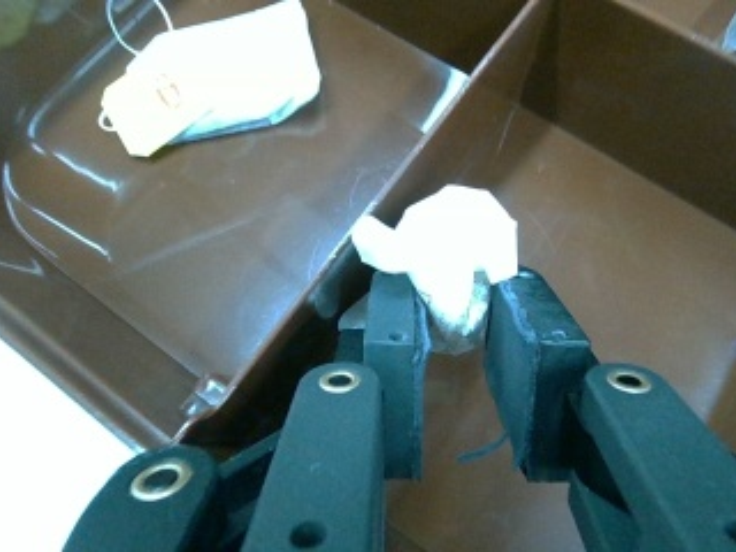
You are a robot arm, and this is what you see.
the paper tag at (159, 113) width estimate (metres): 0.023
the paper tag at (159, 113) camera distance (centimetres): 14.8
